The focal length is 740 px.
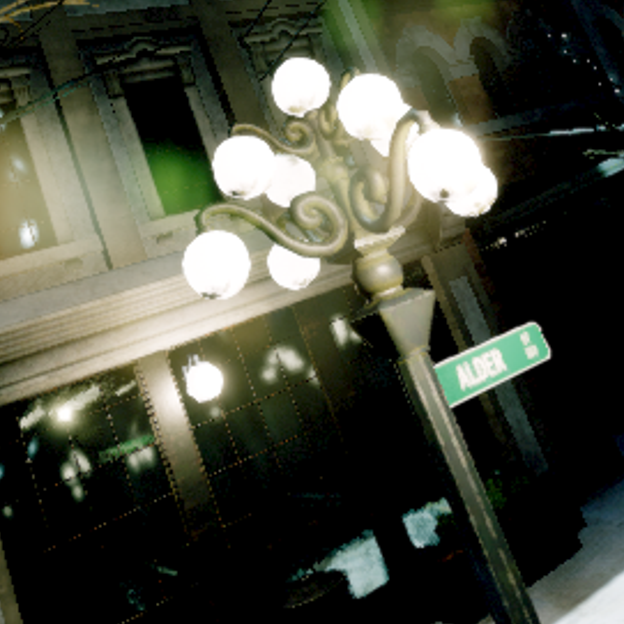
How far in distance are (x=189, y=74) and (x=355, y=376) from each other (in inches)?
133

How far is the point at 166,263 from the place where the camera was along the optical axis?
6.33 metres

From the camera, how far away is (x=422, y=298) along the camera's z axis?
2.88 m

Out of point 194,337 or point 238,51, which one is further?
point 238,51

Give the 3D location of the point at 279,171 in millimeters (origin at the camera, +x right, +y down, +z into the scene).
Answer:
(-145, -643, 3219)

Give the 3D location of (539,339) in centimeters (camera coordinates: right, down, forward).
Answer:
(98, 9, 327)

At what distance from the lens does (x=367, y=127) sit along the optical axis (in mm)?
2580

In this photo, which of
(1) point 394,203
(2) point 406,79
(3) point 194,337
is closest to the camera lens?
(1) point 394,203

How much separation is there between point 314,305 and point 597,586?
325 cm

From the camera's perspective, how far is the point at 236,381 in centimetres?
675

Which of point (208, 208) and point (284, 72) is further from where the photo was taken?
point (284, 72)

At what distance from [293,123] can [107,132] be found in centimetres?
427

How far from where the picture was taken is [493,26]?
950cm

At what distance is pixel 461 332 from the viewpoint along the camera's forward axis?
768 cm

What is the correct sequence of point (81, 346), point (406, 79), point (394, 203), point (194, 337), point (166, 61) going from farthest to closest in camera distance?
point (406, 79) > point (166, 61) > point (194, 337) > point (81, 346) > point (394, 203)

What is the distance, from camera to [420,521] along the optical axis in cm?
729

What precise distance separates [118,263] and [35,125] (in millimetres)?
1492

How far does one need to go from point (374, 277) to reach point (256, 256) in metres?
3.85

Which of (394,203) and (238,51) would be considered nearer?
(394,203)

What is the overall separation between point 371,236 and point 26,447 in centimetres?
413

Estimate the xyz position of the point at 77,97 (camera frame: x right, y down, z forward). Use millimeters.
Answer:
(-2137, -1967, 6400)

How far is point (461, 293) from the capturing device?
786cm

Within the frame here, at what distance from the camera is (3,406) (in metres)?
5.88
